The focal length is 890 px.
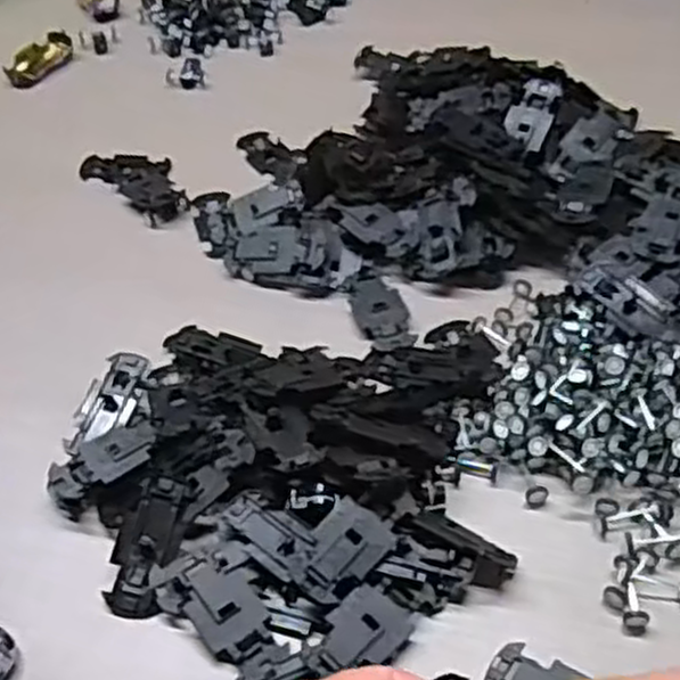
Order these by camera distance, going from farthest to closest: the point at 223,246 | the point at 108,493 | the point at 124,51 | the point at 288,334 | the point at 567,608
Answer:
the point at 124,51
the point at 223,246
the point at 288,334
the point at 108,493
the point at 567,608

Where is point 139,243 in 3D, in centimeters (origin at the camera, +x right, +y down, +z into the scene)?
(-13.3, -6.3, 59.7)

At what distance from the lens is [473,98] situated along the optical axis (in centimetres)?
62.7

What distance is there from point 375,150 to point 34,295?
0.240 meters

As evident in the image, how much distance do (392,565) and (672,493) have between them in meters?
0.137

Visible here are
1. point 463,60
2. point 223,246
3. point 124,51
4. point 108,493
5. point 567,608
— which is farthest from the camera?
point 124,51

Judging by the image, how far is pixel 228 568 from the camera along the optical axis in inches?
15.37

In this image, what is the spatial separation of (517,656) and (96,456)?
22.0 centimetres

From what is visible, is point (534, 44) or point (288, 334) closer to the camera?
point (288, 334)

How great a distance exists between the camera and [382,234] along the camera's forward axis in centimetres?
54.7

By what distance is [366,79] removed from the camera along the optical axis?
0.714m

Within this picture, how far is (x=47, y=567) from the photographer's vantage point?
0.409 meters

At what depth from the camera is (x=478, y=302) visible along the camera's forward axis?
20.49 inches

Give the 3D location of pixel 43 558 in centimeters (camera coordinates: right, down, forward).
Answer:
(-14.1, 10.4, 41.4)

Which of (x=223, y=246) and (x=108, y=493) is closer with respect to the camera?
(x=108, y=493)

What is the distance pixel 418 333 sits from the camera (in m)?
0.506

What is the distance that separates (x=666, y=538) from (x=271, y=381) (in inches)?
7.79

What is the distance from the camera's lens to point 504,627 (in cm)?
37.7

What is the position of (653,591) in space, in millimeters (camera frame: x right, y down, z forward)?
(135, 109, 384)

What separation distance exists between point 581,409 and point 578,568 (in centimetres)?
8.0

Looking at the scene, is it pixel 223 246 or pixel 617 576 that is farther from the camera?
pixel 223 246

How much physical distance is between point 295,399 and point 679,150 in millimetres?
323

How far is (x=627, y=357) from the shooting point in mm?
456
